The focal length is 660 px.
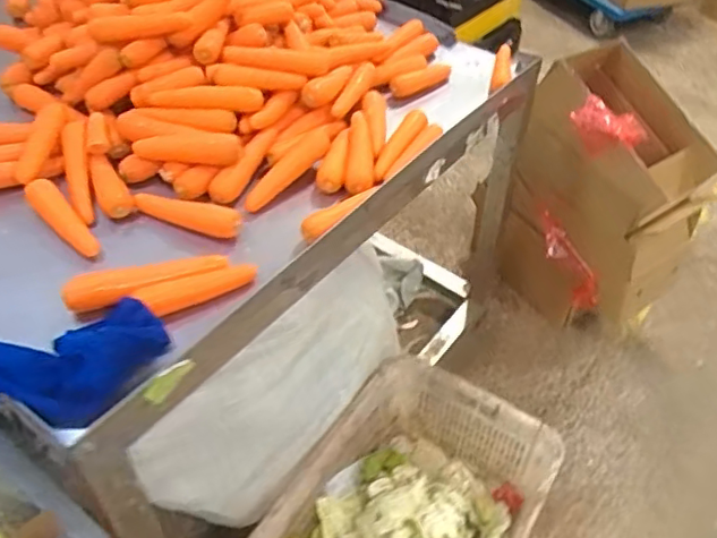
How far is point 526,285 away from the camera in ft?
6.67

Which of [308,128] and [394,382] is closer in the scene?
[308,128]

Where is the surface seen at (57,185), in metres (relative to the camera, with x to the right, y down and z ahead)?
(-0.485, -0.141, 1.118)

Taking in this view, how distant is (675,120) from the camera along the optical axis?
1.67m

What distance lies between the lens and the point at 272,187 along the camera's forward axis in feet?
3.62

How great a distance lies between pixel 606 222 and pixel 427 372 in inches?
23.47

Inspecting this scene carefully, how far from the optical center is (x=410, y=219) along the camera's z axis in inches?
91.70

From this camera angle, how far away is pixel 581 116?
148.8 cm

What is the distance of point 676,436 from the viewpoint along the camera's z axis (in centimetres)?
181.2

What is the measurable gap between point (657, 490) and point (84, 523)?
141.5 cm

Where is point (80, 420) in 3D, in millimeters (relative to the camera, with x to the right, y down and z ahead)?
(-318, 172, 827)

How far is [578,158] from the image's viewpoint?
1.61 m

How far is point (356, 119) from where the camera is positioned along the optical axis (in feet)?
3.83

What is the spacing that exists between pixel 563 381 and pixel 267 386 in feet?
3.07

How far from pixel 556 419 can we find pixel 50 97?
146.9cm

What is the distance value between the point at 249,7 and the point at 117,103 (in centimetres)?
30.9

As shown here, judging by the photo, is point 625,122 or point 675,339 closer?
point 625,122

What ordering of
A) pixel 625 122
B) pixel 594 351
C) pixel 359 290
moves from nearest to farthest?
pixel 625 122 → pixel 359 290 → pixel 594 351

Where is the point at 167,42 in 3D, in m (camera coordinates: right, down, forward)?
(-0.339, -0.409, 1.184)

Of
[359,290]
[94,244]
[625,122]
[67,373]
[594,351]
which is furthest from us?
[594,351]

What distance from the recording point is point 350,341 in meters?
1.55

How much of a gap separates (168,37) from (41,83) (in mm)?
287

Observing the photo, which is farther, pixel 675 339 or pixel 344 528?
pixel 675 339
